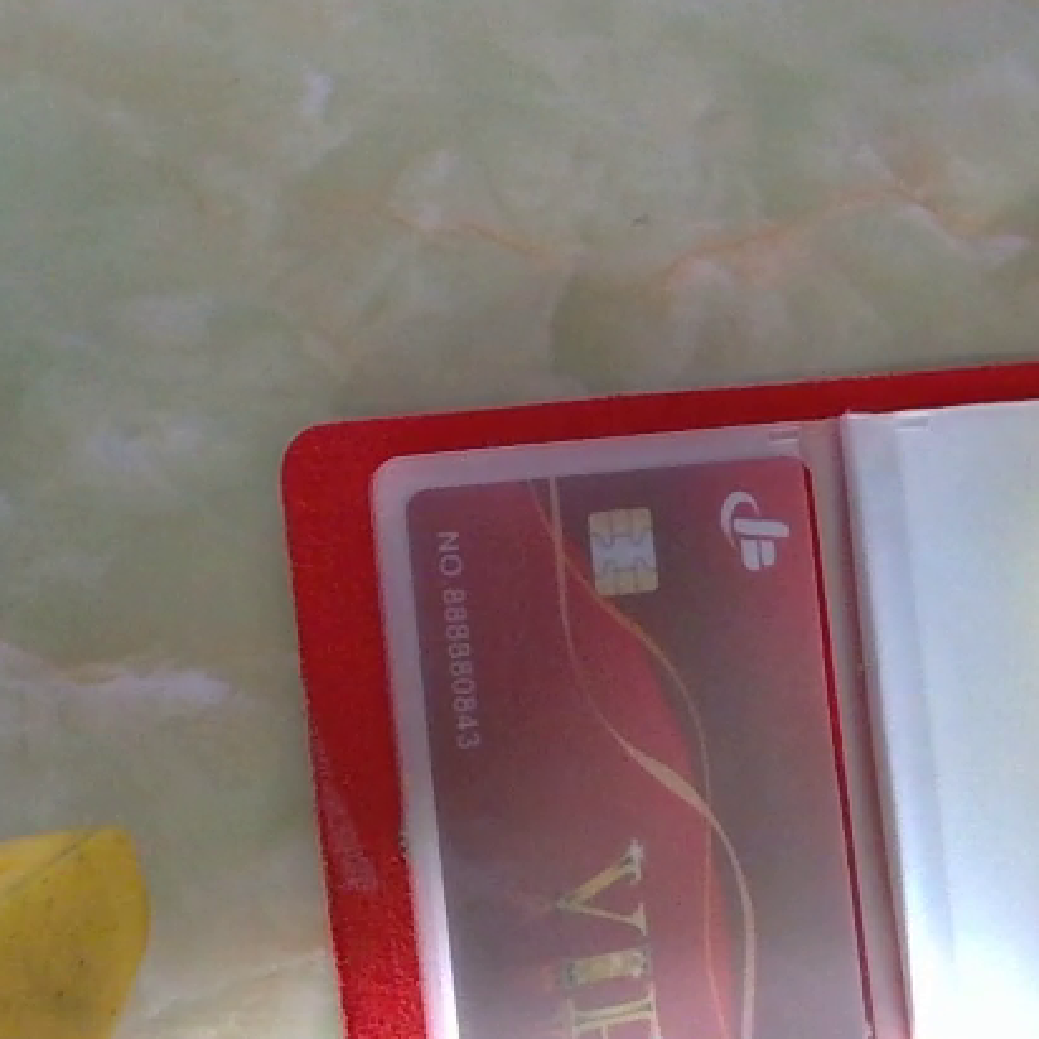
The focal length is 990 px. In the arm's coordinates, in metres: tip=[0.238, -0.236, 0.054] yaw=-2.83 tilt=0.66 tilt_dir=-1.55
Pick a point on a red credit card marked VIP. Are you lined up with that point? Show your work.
Red credit card marked VIP: pixel (634, 777)
Where the gripper would land if it went straight down: (578, 773)
Error right in the picture ≈ 0.007 m
Error up in the picture ≈ 0.000 m
Picture right, in the arm's axes = (cos(yaw), sin(yaw)) = (cos(-2.83), sin(-2.83)) = (-0.952, -0.307)
Picture up, in the arm's axes = (-sin(yaw), cos(yaw)) = (0.307, -0.952)
Move = error right * picture right + error up * picture up = 0.007 * (-0.952, -0.307) + 0.000 * (0.307, -0.952) = (-0.007, -0.002) m
Target = tip + move = (0.238, -0.236) + (-0.007, -0.002) = (0.231, -0.238) m
Distance to move = sqrt((-0.007)^2 + (-0.002)^2) = 0.007 m
Lined up (within 0.02 m)? 0.007 < 0.02, so yes
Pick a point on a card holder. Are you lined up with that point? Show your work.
Card holder: pixel (331, 740)
Where the gripper would land if it went straight down: (578, 773)
Error right in the picture ≈ -0.031 m
Error up in the picture ≈ 0.004 m
Picture right, in the arm's axes = (cos(yaw), sin(yaw)) = (cos(-2.83), sin(-2.83)) = (-0.952, -0.307)
Picture up, in the arm's axes = (-sin(yaw), cos(yaw)) = (0.307, -0.952)
Move = error right * picture right + error up * picture up = -0.031 * (-0.952, -0.307) + 0.004 * (0.307, -0.952) = (0.031, 0.006) m
Target = tip + move = (0.238, -0.236) + (0.031, 0.006) = (0.269, -0.230) m
Distance to move = sqrt(0.031^2 + 0.006^2) = 0.032 m
Lined up (within 0.02 m)? 0.032 >= 0.02, so no
